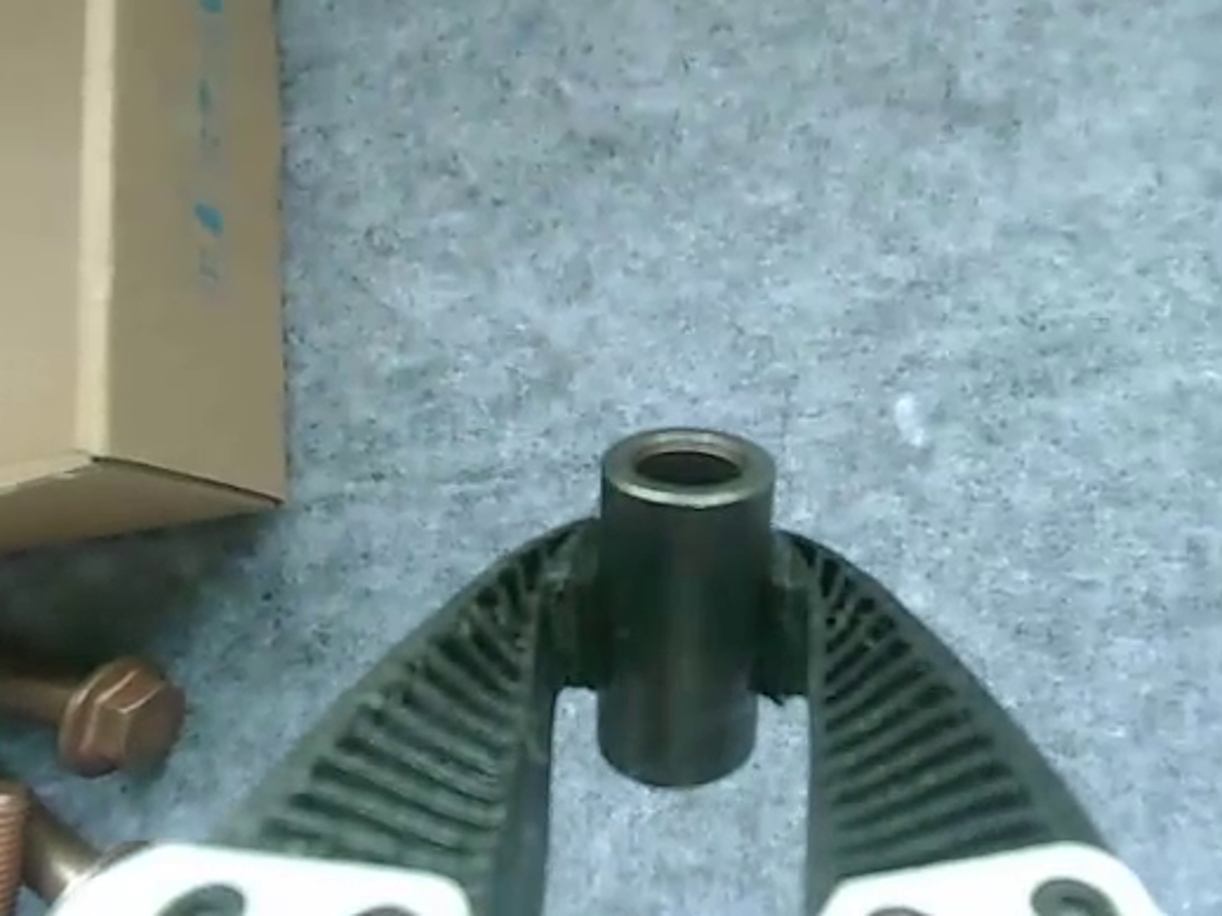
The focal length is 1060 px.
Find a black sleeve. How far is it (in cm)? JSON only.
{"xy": [679, 611], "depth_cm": 10.9}
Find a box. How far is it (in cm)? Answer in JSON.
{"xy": [173, 257], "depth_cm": 16.9}
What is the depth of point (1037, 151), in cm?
19.8
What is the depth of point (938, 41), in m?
0.206
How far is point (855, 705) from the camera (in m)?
0.095
